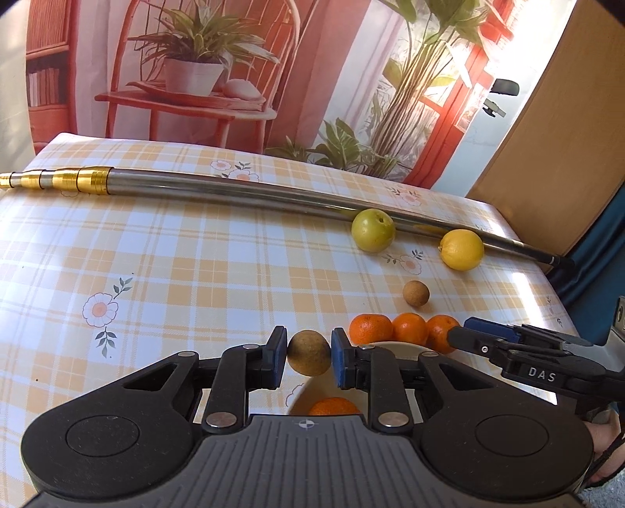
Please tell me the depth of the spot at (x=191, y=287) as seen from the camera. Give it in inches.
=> approx. 8.9 in
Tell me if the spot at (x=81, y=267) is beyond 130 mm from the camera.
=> yes
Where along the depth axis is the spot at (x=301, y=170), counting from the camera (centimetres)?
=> approx. 40.5 cm
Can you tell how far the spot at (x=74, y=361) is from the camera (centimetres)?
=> approx. 15.1 cm
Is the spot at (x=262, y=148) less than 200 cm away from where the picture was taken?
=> yes
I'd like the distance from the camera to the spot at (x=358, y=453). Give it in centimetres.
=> approx. 4.9 cm
